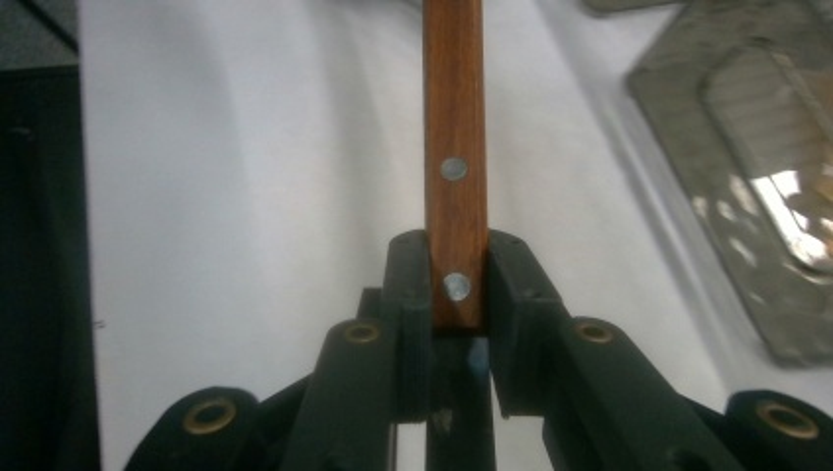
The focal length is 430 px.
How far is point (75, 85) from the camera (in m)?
0.282
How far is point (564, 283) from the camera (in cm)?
17.3
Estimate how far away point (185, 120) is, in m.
0.174
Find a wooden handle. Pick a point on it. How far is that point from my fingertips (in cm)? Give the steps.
Where the fingertips would meet: at (449, 260), depth ≈ 11.2 cm
Wooden handle: at (443, 134), depth ≈ 9.1 cm
Ahead = object depth - fingertip depth = 9.1 - 11.2 = -2.1 cm
Right of the fingertips ≈ -0.3 cm
Down from the fingertips ≈ -2.8 cm
Straight-line distance = sqrt(ahead^2 + right^2 + down^2) = sqrt((-2.1)^2 + (-0.3)^2 + (-2.8)^2) = 3.5 cm
